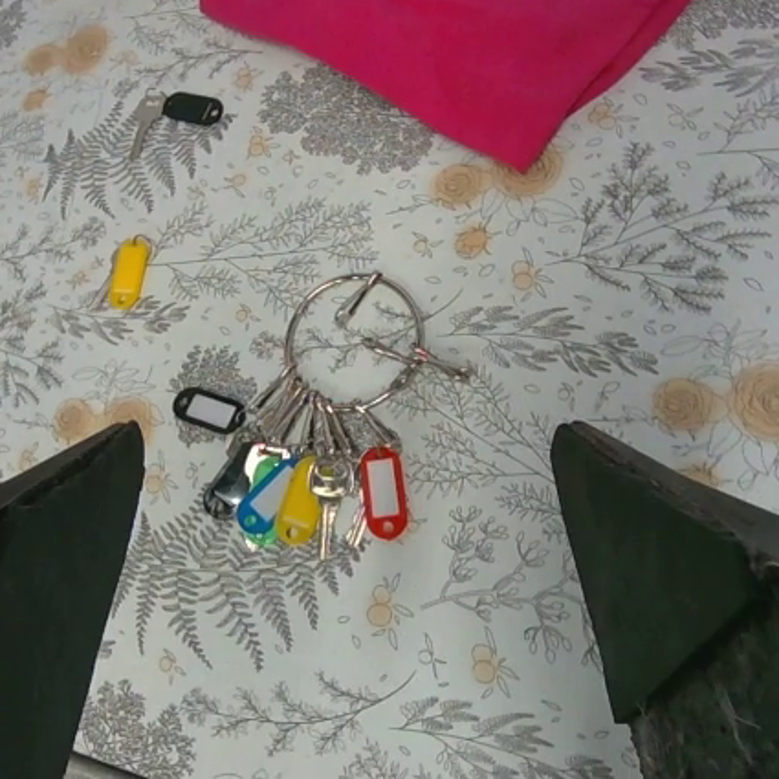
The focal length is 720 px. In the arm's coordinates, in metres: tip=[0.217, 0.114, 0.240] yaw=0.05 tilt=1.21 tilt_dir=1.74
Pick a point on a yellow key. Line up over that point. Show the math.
Yellow key: at (296, 523)
Going straight down, the gripper lands at: (495, 524)
Gap right in the picture ≈ -0.106 m
Gap up in the picture ≈ 0.002 m
Picture right, in the arm's axes = (cos(yaw), sin(yaw)) = (cos(0.05), sin(0.05)) = (0.999, 0.050)
Picture up, in the arm's axes = (-sin(yaw), cos(yaw)) = (-0.050, 0.999)
Move = gap right × picture right + gap up × picture up = -0.106 × (0.999, 0.050) + 0.002 × (-0.050, 0.999) = (-0.106, -0.003) m
Target = tip + move = (0.217, 0.114) + (-0.106, -0.003) = (0.111, 0.111) m
Distance to move = √((-0.106)² + (-0.003)²) = 0.106 m
Already lined up (within 0.02 m)? 0.106 ≥ 0.02, so no
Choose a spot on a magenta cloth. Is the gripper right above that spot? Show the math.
Magenta cloth: at (486, 13)
Going straight down, the gripper lands at: (495, 524)
Gap right in the picture ≈ 0.016 m
Gap up in the picture ≈ 0.301 m
Picture right, in the arm's axes = (cos(yaw), sin(yaw)) = (cos(0.05), sin(0.05)) = (0.999, 0.050)
Picture up, in the arm's axes = (-sin(yaw), cos(yaw)) = (-0.050, 0.999)
Move = gap right × picture right + gap up × picture up = 0.016 × (0.999, 0.050) + 0.301 × (-0.050, 0.999) = (0.001, 0.301) m
Target = tip + move = (0.217, 0.114) + (0.001, 0.301) = (0.218, 0.415) m
Distance to move = √(0.001² + 0.301²) = 0.301 m
Lined up (within 0.02 m)? 0.301 ≥ 0.02, so no
